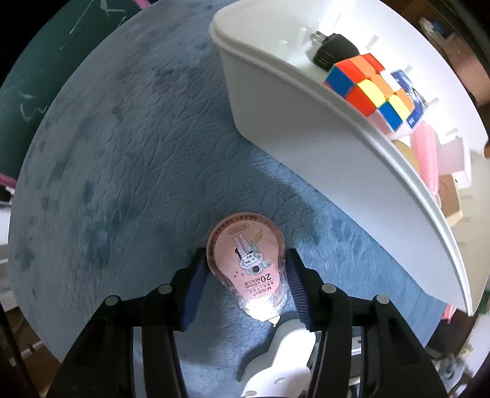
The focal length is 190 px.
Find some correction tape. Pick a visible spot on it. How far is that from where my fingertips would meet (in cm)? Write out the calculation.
Where the fingertips would meet: at (245, 254), depth: about 13.1 cm
Correction tape: at (245, 250), depth: about 9.8 cm
Ahead = object depth - fingertip depth = 9.8 - 13.1 = -3.3 cm
Right of the fingertips: about 0.0 cm
Down from the fingertips: about -1.0 cm
Straight-line distance = sqrt(ahead^2 + right^2 + down^2) = sqrt((-3.3)^2 + 0.0^2 + (-1.0)^2) = 3.4 cm
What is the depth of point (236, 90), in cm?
7.1
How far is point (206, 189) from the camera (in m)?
0.12
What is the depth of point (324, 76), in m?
0.13
